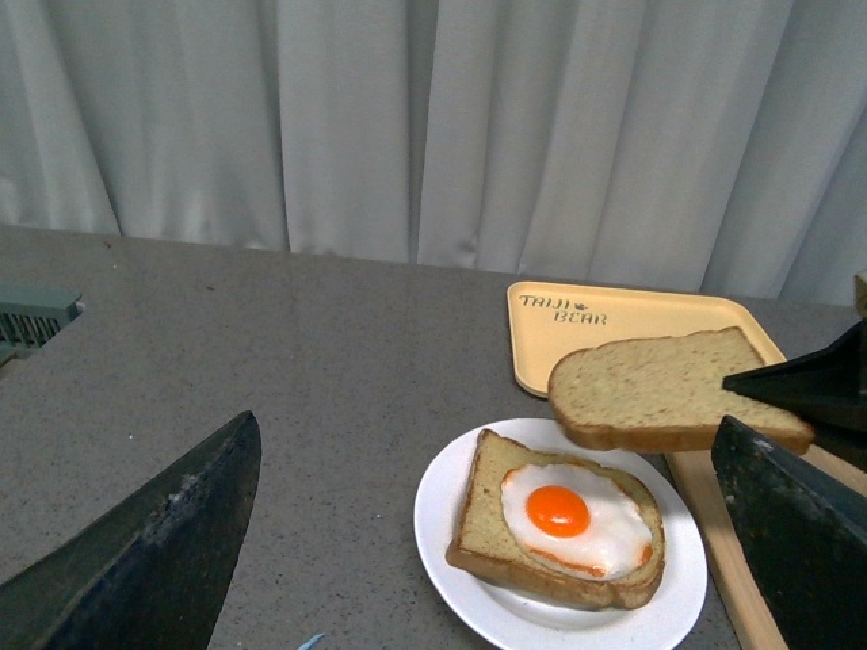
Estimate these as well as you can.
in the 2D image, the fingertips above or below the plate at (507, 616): above
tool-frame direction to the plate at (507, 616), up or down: down
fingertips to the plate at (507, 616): 0.27 m
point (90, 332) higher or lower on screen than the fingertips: higher
